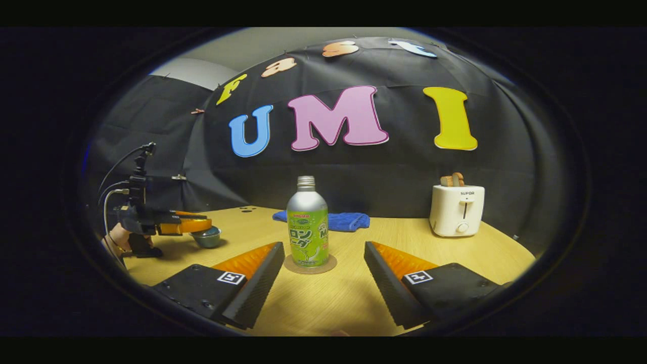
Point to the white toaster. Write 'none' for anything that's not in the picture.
(x=457, y=210)

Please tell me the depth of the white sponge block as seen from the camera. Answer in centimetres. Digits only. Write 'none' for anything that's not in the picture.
none

